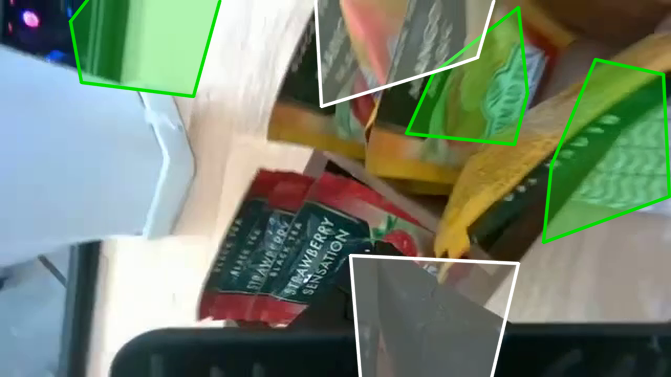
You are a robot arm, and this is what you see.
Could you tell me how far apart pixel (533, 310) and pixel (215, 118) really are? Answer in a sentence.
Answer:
Pixel (215, 118) lies at a distance from pixel (533, 310) of about 0.221 metres.
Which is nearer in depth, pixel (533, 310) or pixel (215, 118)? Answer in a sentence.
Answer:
Comparing pixel (533, 310) and pixel (215, 118), the smaller distance from the camera belongs to pixel (533, 310).
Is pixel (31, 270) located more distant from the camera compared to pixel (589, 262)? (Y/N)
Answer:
Y.
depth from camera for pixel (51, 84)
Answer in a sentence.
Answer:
Pixel (51, 84) lies at roughly 0.195 metres from the camera.
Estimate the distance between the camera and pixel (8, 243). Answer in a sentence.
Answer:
Judging by eye, pixel (8, 243) is 0.172 metres from the camera.
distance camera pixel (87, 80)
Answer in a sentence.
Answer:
The depth of pixel (87, 80) is 0.222 metres.
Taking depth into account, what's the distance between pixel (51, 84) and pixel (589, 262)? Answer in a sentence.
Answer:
Taking depth into account, pixel (51, 84) and pixel (589, 262) are 0.285 metres apart.
